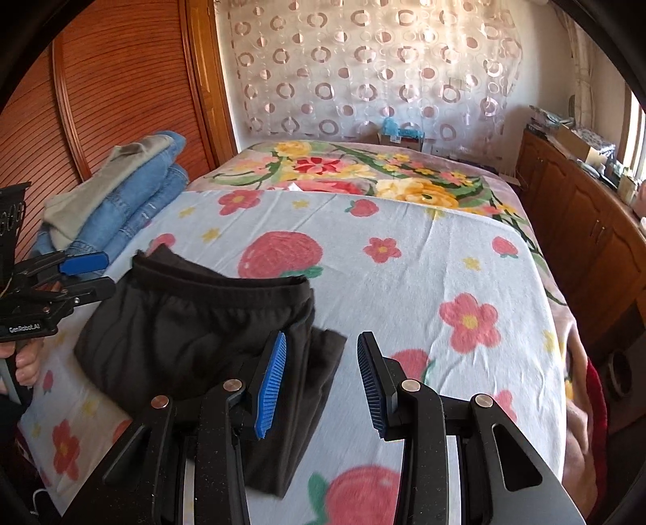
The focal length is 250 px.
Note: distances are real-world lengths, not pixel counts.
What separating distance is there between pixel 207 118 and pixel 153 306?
1.274m

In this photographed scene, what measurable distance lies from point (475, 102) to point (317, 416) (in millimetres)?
1965

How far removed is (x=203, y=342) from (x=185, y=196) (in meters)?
0.293

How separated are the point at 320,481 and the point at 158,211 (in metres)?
0.380

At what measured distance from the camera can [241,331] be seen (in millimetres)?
150

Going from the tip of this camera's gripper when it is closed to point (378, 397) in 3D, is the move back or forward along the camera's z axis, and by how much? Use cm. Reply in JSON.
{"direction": "back", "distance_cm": 5.5}

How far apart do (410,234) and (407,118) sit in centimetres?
175.5

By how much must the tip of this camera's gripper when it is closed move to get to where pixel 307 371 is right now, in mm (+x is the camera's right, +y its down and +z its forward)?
(-9, 18, 11)

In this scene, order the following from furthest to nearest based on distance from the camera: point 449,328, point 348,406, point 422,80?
1. point 422,80
2. point 449,328
3. point 348,406

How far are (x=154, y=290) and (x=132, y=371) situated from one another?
0.069 meters

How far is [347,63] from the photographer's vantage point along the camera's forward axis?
4.284 ft

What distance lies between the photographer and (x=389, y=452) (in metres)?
0.115

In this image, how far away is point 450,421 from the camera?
63mm

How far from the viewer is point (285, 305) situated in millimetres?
155

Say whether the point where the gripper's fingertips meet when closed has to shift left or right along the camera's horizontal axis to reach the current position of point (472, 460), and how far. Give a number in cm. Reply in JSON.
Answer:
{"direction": "right", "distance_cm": 4.2}

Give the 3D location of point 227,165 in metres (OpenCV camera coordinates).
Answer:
(-0.485, -0.574, 1.159)

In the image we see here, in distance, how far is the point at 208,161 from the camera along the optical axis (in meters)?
1.153

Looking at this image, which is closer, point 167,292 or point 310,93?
point 167,292

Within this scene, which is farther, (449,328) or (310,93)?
(310,93)

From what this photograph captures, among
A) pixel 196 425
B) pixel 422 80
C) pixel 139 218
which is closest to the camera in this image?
pixel 196 425

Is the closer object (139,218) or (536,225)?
(139,218)

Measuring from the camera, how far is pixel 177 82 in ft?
2.460

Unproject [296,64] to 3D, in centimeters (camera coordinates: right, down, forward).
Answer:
(-18.9, -156.4, 138.1)

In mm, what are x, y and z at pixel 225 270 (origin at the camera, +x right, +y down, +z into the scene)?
(-88, -6, 221)

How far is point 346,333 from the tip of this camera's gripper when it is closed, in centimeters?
4.4

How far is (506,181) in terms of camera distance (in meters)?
1.380

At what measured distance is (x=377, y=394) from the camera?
0.076m
